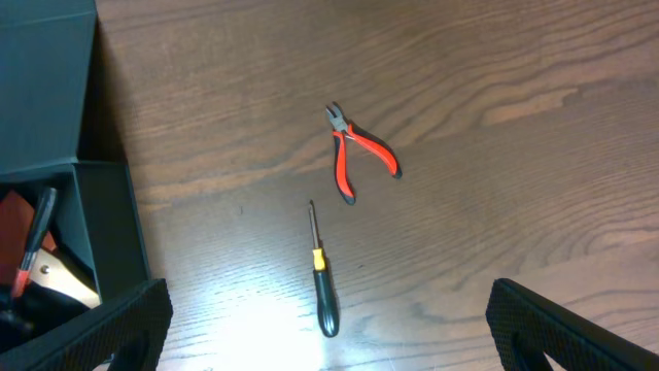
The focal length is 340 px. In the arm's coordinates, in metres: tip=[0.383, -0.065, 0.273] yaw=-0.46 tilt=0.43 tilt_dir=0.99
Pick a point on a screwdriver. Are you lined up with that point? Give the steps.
Screwdriver: at (327, 307)
Going straight down, the gripper lands at: (313, 214)
Error right in the picture: about 0.015 m
Error up in the picture: about -0.102 m
Picture right, in the arm's axes = (cos(yaw), sin(yaw)) = (cos(-0.46), sin(-0.46)) = (0.896, -0.444)
Picture up, in the arm's axes = (-sin(yaw), cos(yaw)) = (0.444, 0.896)
Move = error right * picture right + error up * picture up = 0.015 * (0.896, -0.444) + (-0.102) * (0.444, 0.896) = (-0.032, -0.098) m
Goal = tip + move = (0.383, -0.065) + (-0.032, -0.098) = (0.351, -0.163) m
Distance to move = sqrt((-0.032)^2 + (-0.098)^2) = 0.103 m
Lined up (within 0.02 m)? 0.103 >= 0.02, so no
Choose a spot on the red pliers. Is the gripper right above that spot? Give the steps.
Red pliers: at (346, 129)
Going straight down, the gripper lands at: (313, 214)
Error right in the picture: about 0.035 m
Error up in the picture: about 0.094 m
Picture right, in the arm's axes = (cos(yaw), sin(yaw)) = (cos(-0.46), sin(-0.46)) = (0.896, -0.444)
Picture up, in the arm's axes = (-sin(yaw), cos(yaw)) = (0.444, 0.896)
Move = error right * picture right + error up * picture up = 0.035 * (0.896, -0.444) + 0.094 * (0.444, 0.896) = (0.073, 0.069) m
Goal = tip + move = (0.383, -0.065) + (0.073, 0.069) = (0.456, 0.004) m
Distance to move = sqrt(0.073^2 + 0.069^2) = 0.100 m
Lined up (within 0.02 m)? 0.100 >= 0.02, so no
